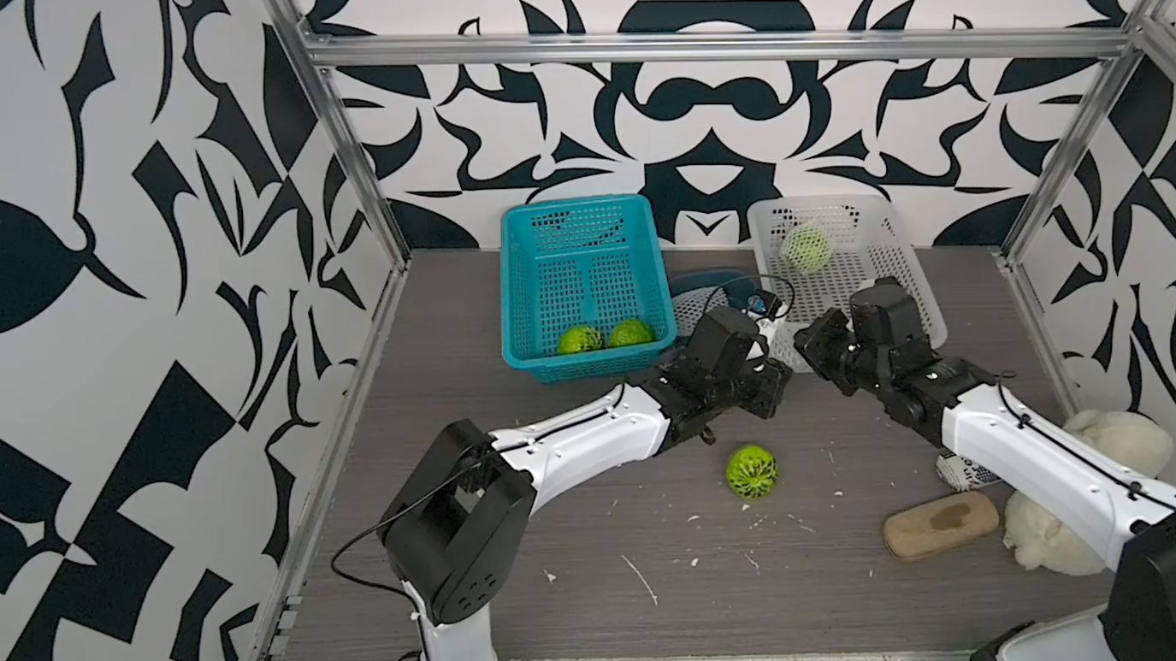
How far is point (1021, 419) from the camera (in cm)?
55.0
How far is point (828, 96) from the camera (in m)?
1.033
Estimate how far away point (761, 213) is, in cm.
116.5
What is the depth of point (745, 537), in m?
0.894
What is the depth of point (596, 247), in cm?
121.8
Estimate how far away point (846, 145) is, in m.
1.101
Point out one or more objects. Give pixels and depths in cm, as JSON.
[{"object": "green custard apple sleeved", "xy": [806, 250], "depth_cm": 113.1}, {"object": "green custard apple", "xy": [751, 473], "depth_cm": 88.0}, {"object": "white foam net sleeve", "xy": [806, 247], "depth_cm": 112.8}, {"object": "teal perforated plastic basket", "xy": [567, 263], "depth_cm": 120.1}, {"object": "tan sponge block", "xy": [911, 531], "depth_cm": 86.1}]
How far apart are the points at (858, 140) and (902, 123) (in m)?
0.075
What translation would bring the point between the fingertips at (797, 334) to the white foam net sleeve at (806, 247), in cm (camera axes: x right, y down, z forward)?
6.3, -14.5, 26.1
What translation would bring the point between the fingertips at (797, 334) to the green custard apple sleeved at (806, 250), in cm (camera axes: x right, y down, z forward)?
6.4, -14.1, 26.4
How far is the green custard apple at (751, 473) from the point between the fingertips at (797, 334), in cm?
19.8
